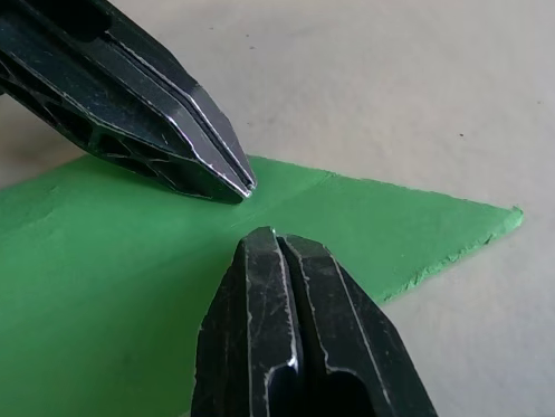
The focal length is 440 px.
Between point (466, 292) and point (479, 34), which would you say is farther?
point (479, 34)

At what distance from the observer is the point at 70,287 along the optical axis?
100mm

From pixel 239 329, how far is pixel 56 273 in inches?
2.39

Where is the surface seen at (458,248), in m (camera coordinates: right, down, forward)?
(0.042, 0.009, 0.105)

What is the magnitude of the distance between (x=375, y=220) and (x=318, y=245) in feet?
0.097

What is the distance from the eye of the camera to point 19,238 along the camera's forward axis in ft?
0.342

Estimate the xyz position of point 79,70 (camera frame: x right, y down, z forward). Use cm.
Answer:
(-4.6, -3.2, 9.7)

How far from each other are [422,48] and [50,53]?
116 millimetres

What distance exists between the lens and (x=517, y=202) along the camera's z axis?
11.5 centimetres

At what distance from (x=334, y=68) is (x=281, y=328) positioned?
0.104m

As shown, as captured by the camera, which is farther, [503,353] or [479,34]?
[479,34]

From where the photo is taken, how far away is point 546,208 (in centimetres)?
11.4

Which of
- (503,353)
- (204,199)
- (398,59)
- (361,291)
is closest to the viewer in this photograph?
(361,291)

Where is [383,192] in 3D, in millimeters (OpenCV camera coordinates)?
(27, -4, 115)

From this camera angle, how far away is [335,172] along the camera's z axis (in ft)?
0.397

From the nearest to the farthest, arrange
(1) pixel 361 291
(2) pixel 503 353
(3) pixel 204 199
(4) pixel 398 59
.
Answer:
(1) pixel 361 291, (2) pixel 503 353, (3) pixel 204 199, (4) pixel 398 59

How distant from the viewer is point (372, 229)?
10.8 centimetres

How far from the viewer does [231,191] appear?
0.111 m

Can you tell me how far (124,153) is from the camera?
106 millimetres

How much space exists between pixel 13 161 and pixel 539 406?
14.3 centimetres

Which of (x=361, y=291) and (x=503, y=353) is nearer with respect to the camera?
(x=361, y=291)

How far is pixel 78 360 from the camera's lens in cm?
9.2

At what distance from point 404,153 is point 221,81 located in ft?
0.205
